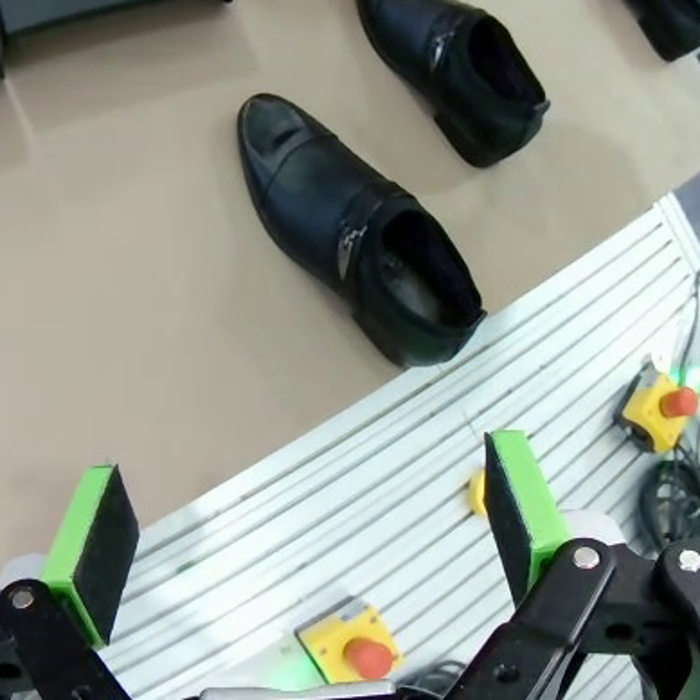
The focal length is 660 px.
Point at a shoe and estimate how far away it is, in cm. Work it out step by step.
Position in the image: (350, 224)
Edge pixels: (308, 269), (394, 184)
Span in pixels = √((394 − 308)² + (269 − 184)²) = 121 px
Actual span ≈ 9.6 cm
Distance from the camera = focal length × actual span / span in pixels = 660 × 9.6 / 121 = 52.4 cm
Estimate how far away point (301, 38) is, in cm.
61.5
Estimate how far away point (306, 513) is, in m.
0.64
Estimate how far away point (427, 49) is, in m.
0.59
